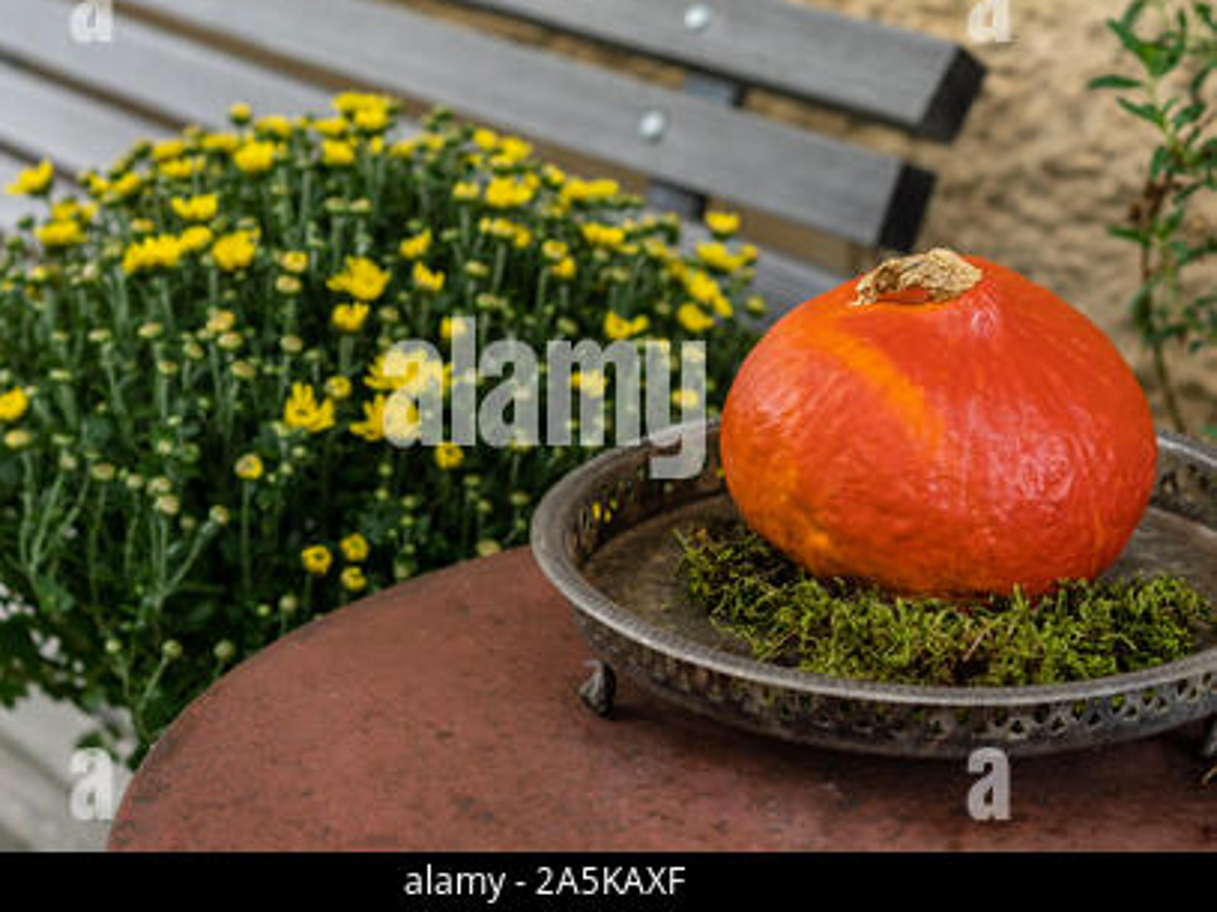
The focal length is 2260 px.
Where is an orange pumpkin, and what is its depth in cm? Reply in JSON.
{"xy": [940, 435], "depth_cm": 90.2}
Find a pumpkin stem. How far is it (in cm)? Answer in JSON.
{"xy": [919, 276], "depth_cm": 92.1}
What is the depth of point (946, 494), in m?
0.903
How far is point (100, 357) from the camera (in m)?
1.345
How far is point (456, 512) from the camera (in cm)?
131.9
